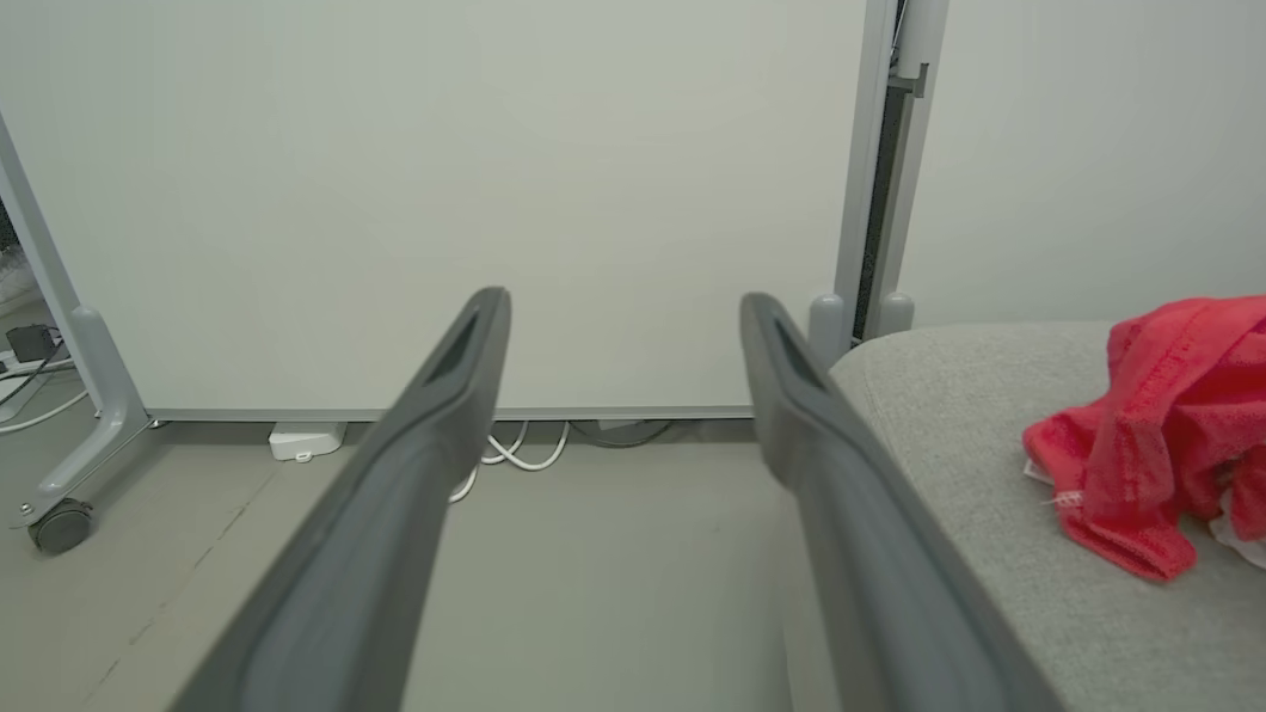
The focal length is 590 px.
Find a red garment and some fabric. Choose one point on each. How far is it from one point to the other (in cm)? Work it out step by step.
Red garment: at (1252, 369), depth ≈ 19.5 cm
Fabric: at (1225, 642), depth ≈ 19.2 cm
Gap across the image ≈ 9.7 cm
Depth gap = 19.5 − 19.2 = 0.3 cm
Distance = √(gap across the image² + depth gap²) = √(9.7² + 0.3²) = 9.7 cm
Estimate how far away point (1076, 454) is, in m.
0.256
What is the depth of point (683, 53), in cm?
58.3
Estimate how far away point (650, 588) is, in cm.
62.7
